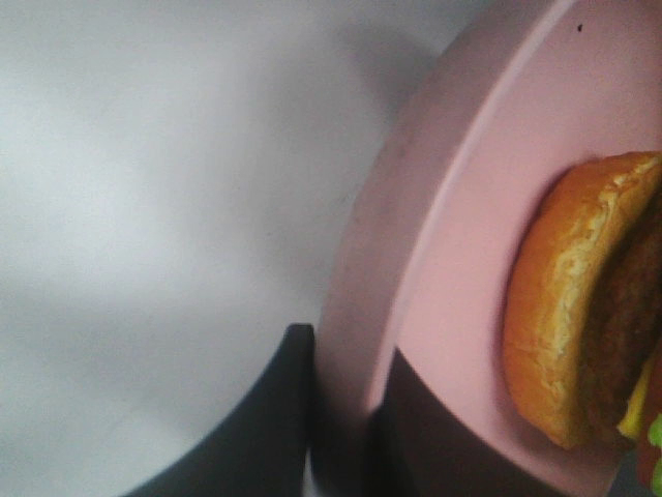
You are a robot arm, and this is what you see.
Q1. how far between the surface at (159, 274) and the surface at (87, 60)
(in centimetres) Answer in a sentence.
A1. The surface at (159, 274) and the surface at (87, 60) sit about 7.9cm from each other.

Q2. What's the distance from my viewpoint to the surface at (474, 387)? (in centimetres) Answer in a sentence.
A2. The surface at (474, 387) appears at a camera distance of 14.3cm.

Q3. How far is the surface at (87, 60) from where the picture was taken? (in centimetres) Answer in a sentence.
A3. From the lens, the surface at (87, 60) is about 16.4cm away.

